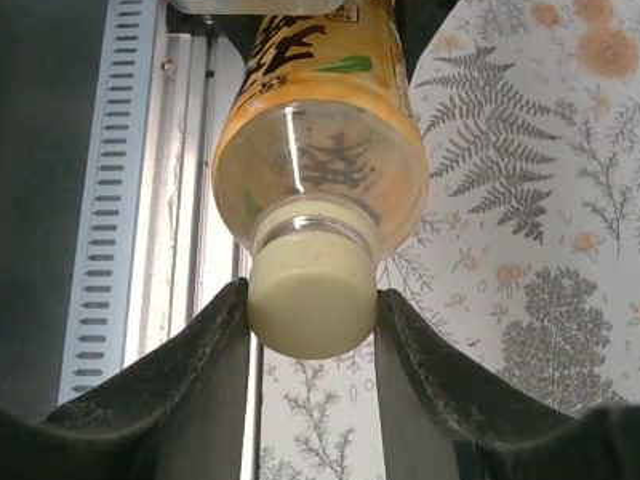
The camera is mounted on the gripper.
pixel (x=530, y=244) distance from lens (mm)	432
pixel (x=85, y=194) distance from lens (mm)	451
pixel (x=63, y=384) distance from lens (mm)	414
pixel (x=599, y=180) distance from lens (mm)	444
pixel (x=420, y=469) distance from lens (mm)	86
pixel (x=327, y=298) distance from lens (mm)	137
